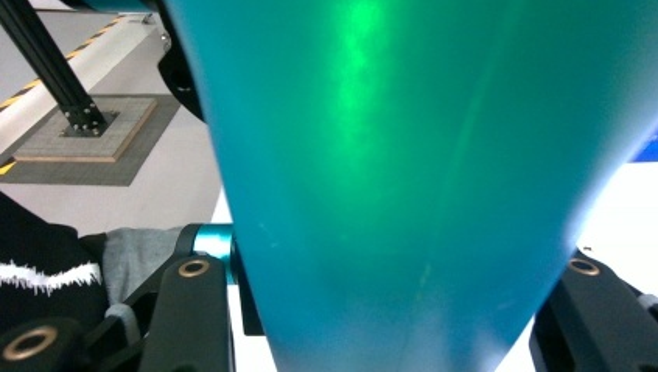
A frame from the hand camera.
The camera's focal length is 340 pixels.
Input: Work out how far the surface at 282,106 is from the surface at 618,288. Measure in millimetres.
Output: approx 76 mm
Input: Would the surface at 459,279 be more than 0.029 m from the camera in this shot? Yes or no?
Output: Yes.
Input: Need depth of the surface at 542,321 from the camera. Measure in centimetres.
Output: Approximately 7.4 cm.
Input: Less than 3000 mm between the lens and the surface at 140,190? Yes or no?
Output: Yes.
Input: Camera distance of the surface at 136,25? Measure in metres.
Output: Maybe 2.460 m.
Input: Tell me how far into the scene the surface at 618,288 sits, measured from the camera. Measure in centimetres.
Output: About 6.8 cm.
